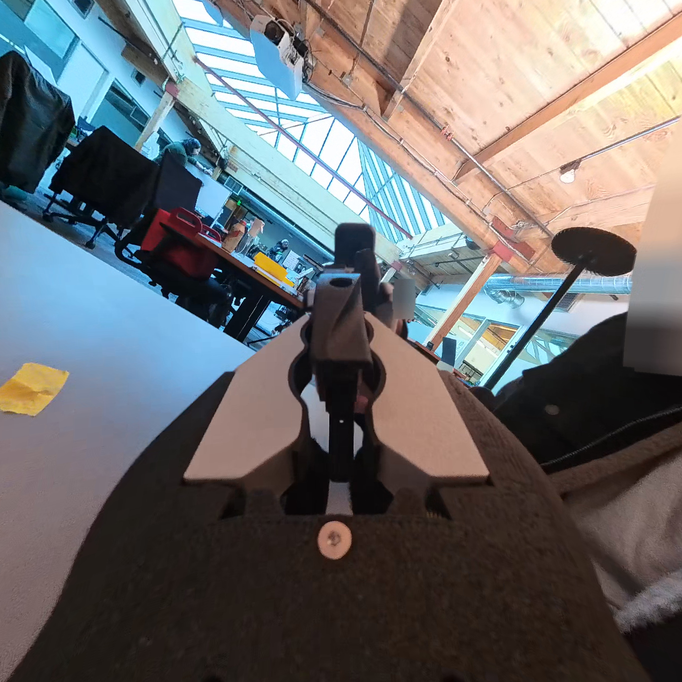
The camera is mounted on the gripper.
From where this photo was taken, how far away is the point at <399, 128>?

379.4 cm

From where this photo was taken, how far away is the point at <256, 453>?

6.8 cm

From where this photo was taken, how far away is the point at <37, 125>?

178.5 cm

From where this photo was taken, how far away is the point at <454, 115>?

334.3 cm

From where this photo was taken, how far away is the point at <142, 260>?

157.9 cm

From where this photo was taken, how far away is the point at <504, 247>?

428.6 cm

